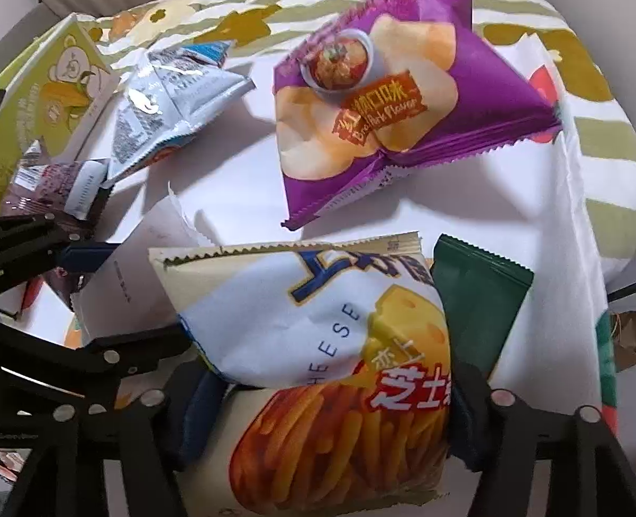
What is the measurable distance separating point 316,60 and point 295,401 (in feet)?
0.414

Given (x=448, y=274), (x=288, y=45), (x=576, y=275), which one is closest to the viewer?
(x=576, y=275)

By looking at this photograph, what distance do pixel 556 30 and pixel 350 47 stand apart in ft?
2.225

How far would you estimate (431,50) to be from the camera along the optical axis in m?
0.093

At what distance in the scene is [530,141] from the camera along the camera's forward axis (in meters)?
0.160

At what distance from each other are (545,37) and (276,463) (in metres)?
0.741

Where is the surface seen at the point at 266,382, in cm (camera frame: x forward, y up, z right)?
(8.1, -3.3, -1.3)

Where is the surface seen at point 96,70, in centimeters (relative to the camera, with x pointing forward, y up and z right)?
(25.7, 21.0, -25.2)

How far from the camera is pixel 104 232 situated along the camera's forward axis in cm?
21.1

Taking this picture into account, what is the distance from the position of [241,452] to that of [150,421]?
2.4 centimetres

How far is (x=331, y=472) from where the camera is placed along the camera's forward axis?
68 millimetres

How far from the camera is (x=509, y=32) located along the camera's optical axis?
1.426ft

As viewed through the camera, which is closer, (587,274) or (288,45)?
(587,274)

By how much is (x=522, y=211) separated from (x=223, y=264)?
6.04 inches

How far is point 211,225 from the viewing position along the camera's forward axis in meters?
0.190

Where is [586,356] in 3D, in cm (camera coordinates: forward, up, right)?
(7.9, -3.5, 9.1)

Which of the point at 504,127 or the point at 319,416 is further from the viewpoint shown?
the point at 504,127

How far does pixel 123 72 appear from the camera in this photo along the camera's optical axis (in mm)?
708

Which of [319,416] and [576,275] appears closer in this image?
[319,416]

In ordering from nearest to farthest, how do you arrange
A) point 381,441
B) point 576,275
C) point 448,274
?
point 381,441, point 576,275, point 448,274

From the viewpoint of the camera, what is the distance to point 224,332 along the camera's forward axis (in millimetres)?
81

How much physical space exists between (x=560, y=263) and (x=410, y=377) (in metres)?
0.088

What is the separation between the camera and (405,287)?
0.288 ft
